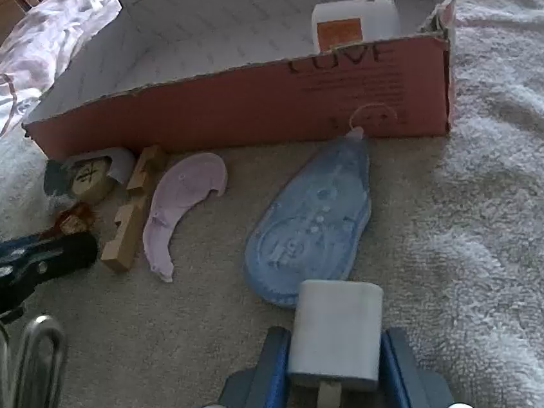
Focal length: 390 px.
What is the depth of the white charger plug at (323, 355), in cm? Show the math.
Physical size ≈ 2.5 cm
Edge pixels: (289, 353), (379, 359)
Size in pixels = √((379 - 289)² + (359 - 353)²) = 90 px
Depth = focal length · physical size / size in pixels = 390 · 2.5 / 90 = 10.8 cm
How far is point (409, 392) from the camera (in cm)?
8.6
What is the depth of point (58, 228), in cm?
18.2
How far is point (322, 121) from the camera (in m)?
0.17
